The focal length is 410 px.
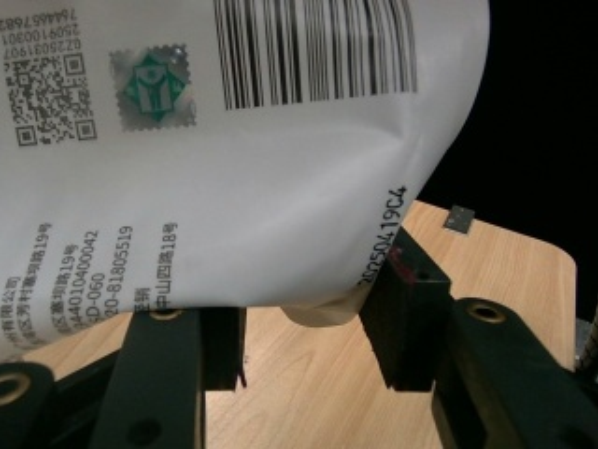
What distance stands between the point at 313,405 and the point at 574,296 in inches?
8.81

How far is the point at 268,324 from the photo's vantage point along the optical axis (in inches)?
9.98

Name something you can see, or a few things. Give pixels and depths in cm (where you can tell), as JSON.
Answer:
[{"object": "small grey tag", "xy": [456, 219], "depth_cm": 38.5}, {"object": "barcode", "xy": [305, 45]}]

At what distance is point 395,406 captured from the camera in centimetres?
21.7

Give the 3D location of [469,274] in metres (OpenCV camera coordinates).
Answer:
(0.129, 0.038, 0.321)

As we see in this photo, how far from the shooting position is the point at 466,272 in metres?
0.32

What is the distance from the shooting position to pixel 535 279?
325 mm

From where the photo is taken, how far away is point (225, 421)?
0.20 m

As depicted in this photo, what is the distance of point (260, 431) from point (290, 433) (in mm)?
15

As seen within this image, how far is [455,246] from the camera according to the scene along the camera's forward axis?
35.2cm

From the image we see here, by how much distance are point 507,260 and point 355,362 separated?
0.18 m

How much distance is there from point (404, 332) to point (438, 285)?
1.0 cm

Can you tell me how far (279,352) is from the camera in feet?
0.78

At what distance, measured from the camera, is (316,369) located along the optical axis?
230mm

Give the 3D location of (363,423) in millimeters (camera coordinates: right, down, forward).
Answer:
(32, 100, 206)
